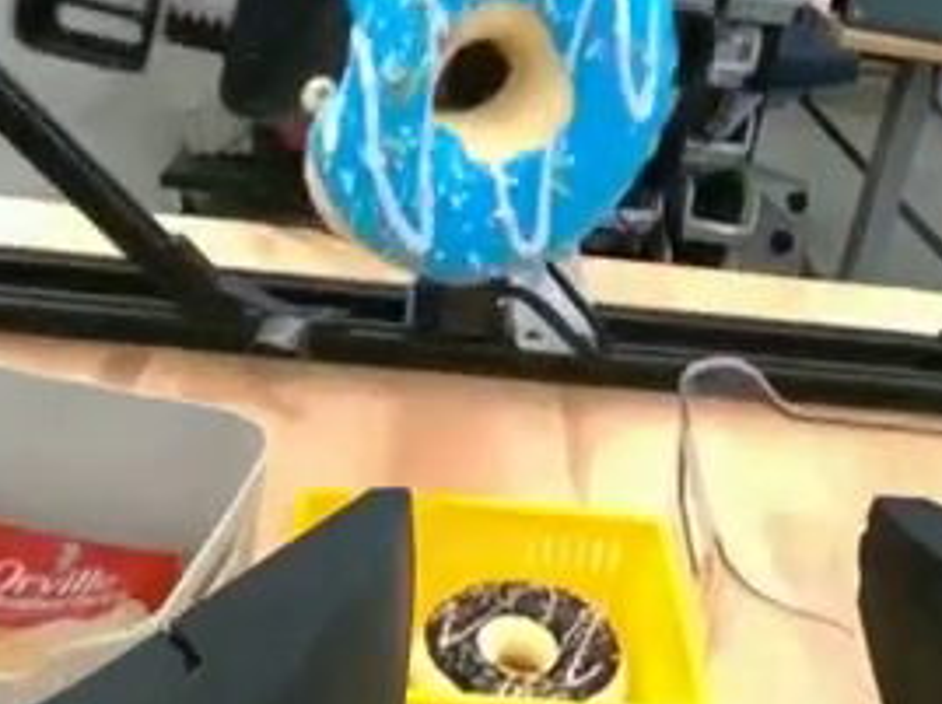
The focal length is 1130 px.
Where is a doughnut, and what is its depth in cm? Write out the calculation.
Location: (513, 642)
Endpoints: (517, 694), (525, 582)
Span in the image = √((525 - 517)² + (694 - 582)²) = 112 px
Real span ≈ 4.1 cm
Depth = focal length · real span / span in the image = 1130 · 4.1 / 112 = 41.4 cm
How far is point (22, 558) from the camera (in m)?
0.458
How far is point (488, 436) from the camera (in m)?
0.608
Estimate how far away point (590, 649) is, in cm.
39.6
